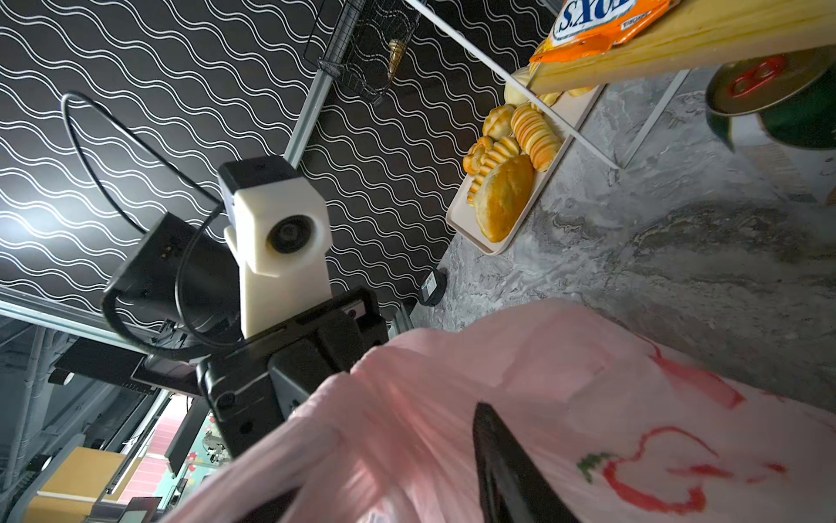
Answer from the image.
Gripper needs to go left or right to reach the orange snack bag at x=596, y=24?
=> Right.
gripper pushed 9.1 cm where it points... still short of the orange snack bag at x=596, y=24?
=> Yes.
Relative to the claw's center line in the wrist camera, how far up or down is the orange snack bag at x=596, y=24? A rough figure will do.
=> Up by 13 cm.
